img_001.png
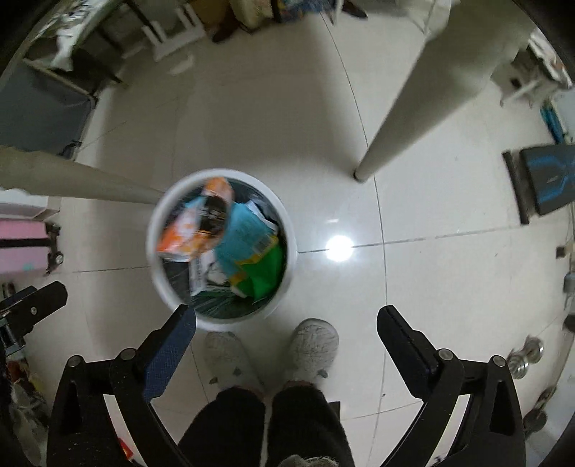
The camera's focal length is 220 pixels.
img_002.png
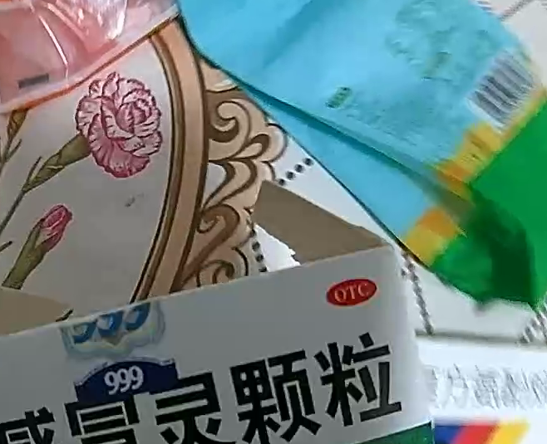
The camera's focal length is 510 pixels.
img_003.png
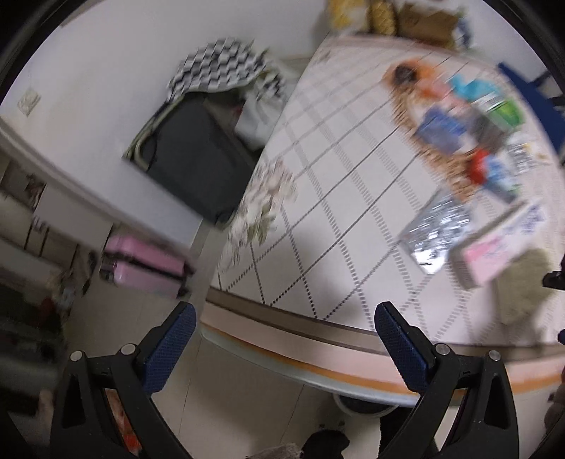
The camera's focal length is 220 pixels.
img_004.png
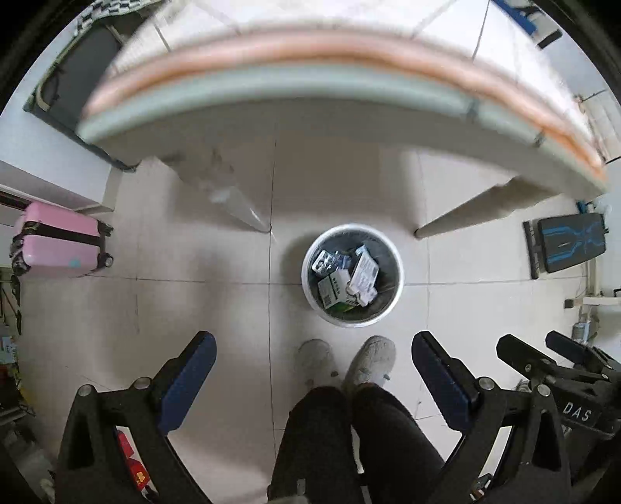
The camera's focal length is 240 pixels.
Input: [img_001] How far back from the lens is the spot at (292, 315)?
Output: 0.525 metres.
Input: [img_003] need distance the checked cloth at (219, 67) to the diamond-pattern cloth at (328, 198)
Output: Around 0.891 metres, point to point.
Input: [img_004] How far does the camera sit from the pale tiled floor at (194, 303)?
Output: 0.771 metres or so.
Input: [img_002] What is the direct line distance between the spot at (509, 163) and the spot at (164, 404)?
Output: They're about 0.184 metres apart.
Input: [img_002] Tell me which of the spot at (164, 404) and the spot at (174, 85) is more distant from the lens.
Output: The spot at (174, 85) is more distant.
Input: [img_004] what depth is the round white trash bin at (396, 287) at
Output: 0.543 metres.
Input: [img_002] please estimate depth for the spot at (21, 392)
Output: About 0.063 metres.
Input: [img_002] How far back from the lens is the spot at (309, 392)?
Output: Approximately 0.068 metres.
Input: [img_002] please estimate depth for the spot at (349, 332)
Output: 0.071 metres from the camera.
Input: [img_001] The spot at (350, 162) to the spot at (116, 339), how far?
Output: approx 0.947 metres
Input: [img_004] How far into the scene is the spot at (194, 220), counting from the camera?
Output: Depth: 0.789 metres.
